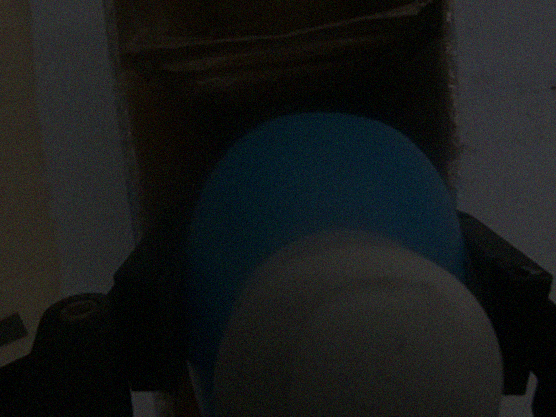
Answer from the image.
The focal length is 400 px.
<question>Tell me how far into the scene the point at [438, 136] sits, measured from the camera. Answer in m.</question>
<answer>0.127 m</answer>
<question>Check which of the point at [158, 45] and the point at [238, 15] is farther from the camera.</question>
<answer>The point at [238, 15]</answer>
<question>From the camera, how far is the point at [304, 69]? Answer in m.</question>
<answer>0.182 m</answer>
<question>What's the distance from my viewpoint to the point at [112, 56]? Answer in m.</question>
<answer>0.126 m</answer>
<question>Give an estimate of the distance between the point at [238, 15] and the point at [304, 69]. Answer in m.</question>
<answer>0.129 m</answer>
